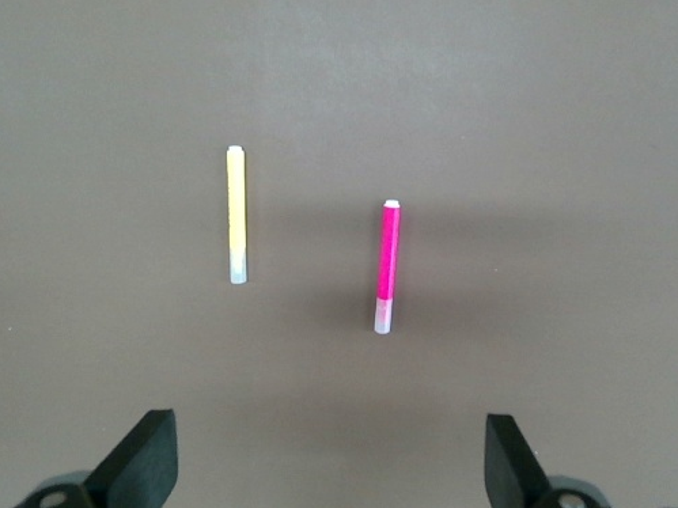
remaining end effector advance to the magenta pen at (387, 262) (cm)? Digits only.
34.8
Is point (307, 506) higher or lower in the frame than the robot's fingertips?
lower
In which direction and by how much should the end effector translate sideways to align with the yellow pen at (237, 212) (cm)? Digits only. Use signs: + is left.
11.4
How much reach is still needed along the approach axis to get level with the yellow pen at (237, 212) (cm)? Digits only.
35.0
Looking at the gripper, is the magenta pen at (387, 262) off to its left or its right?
right
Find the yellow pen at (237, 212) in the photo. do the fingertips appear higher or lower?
lower
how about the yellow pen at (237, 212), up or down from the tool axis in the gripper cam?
up
